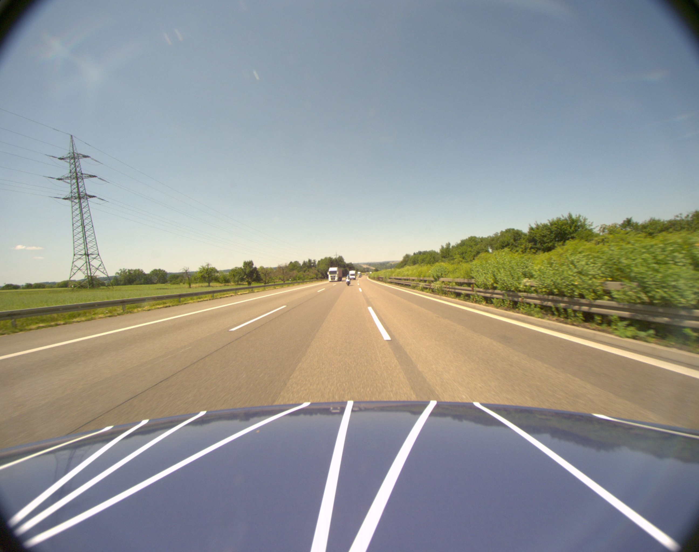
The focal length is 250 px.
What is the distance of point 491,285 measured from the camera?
970cm

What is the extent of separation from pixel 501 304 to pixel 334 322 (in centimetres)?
645

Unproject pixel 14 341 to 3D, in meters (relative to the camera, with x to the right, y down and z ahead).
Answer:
(-10.49, 1.94, 7.65)

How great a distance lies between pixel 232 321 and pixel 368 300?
8.33m

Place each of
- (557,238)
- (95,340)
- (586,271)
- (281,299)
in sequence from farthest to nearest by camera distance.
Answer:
(557,238) → (281,299) → (95,340) → (586,271)

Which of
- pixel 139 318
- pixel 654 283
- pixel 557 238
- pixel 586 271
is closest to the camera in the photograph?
pixel 654 283

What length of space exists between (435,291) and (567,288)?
33.0 ft

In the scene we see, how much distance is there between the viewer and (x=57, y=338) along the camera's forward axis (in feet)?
25.2

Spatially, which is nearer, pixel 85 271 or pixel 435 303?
pixel 435 303

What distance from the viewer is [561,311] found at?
6.67m

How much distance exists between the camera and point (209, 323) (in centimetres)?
946

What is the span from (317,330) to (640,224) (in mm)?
39745

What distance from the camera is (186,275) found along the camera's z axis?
247 ft

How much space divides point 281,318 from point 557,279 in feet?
29.9

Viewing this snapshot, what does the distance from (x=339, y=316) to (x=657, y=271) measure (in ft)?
27.6

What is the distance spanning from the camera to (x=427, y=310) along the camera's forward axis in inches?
425

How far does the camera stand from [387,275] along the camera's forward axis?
1624 inches

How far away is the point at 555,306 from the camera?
6.85m

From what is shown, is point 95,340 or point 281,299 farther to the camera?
point 281,299

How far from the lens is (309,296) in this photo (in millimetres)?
19635

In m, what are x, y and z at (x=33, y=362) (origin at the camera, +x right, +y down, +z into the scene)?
(-7.00, 1.84, 5.41)

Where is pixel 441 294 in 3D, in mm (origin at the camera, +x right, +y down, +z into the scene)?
(5451, 963, 14852)

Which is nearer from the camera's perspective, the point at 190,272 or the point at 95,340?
the point at 95,340
